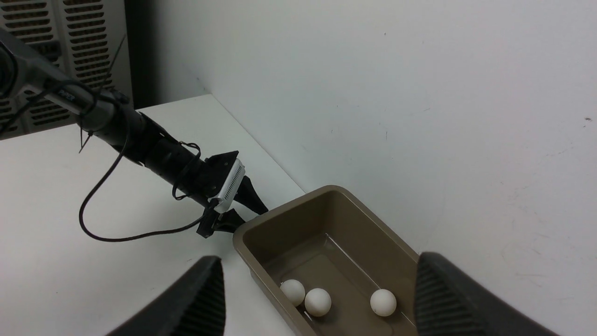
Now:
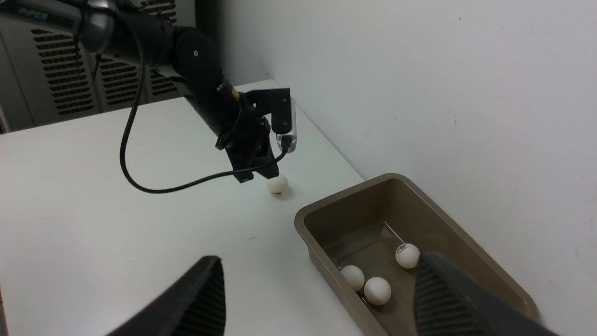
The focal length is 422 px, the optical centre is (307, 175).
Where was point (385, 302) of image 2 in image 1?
[325, 313]
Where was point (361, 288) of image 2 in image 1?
[302, 302]
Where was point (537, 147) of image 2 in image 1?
[459, 155]
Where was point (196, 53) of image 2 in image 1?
moved
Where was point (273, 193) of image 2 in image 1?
hidden
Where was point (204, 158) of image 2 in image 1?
[138, 178]
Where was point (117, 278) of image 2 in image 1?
[42, 312]
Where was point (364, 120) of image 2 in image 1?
[301, 133]
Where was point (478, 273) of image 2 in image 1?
[415, 279]
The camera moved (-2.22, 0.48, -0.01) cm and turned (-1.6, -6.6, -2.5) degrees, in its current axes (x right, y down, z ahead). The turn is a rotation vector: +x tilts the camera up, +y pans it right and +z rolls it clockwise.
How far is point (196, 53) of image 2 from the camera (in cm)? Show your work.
In image 1: it moved, so can't triangulate
Depth by eye ≈ 46.6 cm
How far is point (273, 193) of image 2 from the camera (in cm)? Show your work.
In image 1: hidden, so can't triangulate
Depth by eye ≈ 77.8 cm
